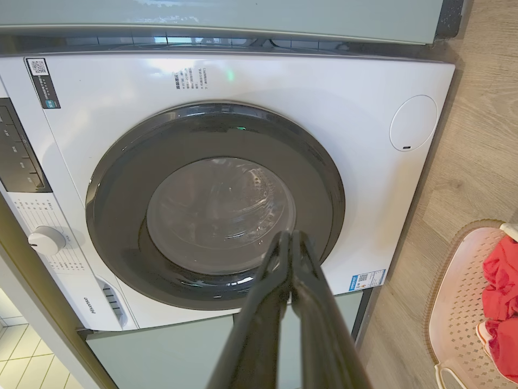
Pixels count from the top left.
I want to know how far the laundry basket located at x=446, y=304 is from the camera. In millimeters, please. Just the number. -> 463
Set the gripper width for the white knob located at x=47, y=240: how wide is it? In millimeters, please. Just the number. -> 56
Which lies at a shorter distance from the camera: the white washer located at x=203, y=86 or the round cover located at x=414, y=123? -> white washer
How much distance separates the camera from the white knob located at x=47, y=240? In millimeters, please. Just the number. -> 482
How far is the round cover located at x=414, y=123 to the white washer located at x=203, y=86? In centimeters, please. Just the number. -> 42
